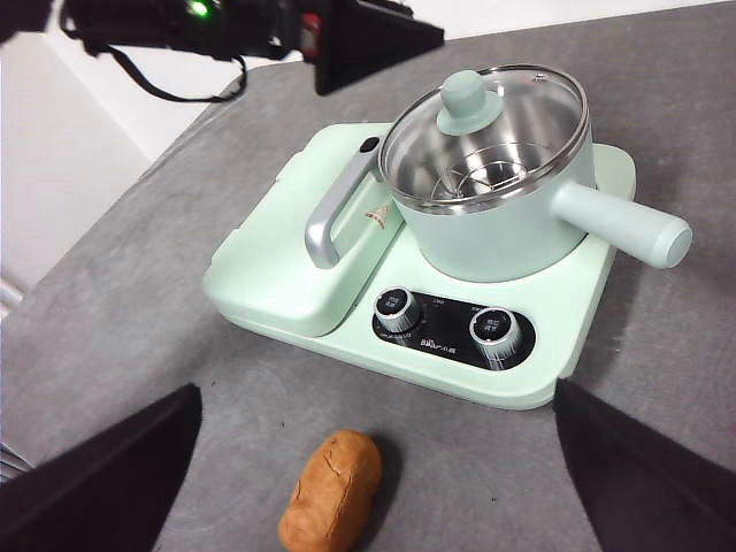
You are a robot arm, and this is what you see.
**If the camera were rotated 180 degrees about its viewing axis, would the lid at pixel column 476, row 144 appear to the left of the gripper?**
yes

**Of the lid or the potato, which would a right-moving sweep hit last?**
the lid

